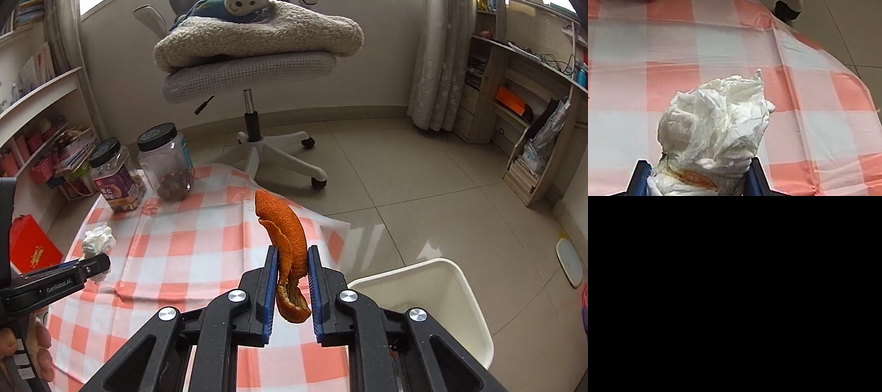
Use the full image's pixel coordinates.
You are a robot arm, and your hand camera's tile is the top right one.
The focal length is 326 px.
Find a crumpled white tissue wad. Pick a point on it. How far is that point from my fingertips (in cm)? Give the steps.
Where the fingertips would meet: at (697, 175), depth ≈ 13.1 cm
Crumpled white tissue wad: at (713, 132), depth ≈ 10.2 cm
Forward = object depth − fingertip depth = 10.2 − 13.1 = -2.9 cm
Right of the fingertips ≈ 0.5 cm
Down from the fingertips ≈ -2.2 cm
Straight-line distance = √(forward² + right² + down²) = √((-2.9)² + 0.5² + (-2.2)²) = 3.7 cm
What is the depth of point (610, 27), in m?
0.347
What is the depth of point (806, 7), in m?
0.880
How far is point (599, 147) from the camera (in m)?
0.272
